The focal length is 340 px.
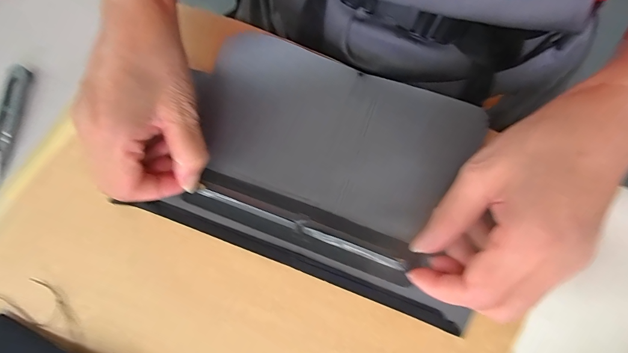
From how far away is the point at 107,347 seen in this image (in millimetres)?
226

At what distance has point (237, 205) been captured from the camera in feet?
0.83

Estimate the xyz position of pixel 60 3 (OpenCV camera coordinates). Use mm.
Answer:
(-304, -206, 413)

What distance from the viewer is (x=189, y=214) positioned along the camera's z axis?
0.25m

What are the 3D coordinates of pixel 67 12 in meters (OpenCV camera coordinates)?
(-0.304, -0.202, 0.424)

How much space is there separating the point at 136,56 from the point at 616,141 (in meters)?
0.27

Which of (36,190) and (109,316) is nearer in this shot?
(109,316)

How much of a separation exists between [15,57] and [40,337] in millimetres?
334

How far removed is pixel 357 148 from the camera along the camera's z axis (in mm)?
257

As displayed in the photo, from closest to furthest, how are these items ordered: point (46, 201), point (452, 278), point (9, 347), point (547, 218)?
point (547, 218) < point (452, 278) < point (9, 347) < point (46, 201)

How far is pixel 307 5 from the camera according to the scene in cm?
27.7

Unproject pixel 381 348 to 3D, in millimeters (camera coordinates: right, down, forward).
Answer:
(42, 109, 212)

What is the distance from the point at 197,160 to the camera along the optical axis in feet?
0.77

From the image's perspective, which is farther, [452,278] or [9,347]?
[9,347]

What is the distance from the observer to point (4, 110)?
282mm

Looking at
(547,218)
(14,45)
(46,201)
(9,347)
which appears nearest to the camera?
(547,218)

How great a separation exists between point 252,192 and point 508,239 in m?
0.18

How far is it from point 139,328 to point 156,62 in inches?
6.87

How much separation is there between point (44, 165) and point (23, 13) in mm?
229

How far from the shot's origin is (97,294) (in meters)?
0.24

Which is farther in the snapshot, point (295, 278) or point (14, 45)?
point (14, 45)

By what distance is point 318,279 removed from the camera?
22.9 centimetres
